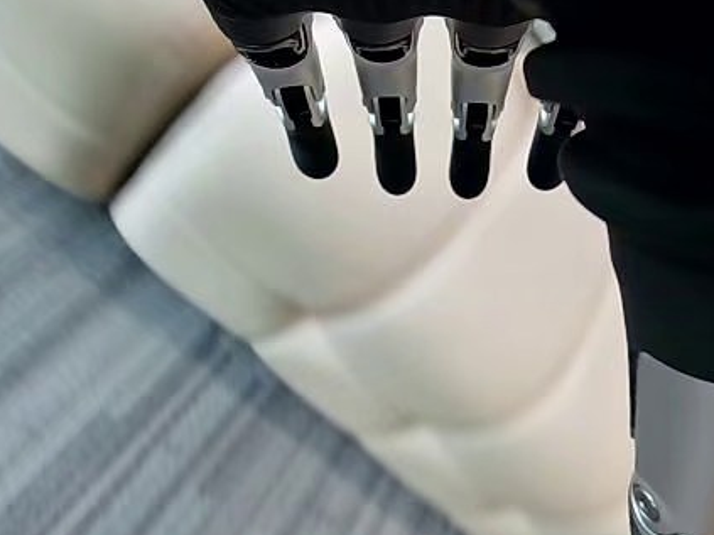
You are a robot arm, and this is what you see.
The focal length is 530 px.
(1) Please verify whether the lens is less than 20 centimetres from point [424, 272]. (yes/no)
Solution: No
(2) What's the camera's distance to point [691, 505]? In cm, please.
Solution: 6.1 centimetres
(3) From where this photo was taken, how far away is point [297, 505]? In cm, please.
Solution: 69.8 centimetres
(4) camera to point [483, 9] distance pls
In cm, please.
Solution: 8.2 centimetres
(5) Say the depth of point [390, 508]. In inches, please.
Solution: 30.4 inches
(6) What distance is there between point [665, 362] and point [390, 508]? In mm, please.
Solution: 797 millimetres
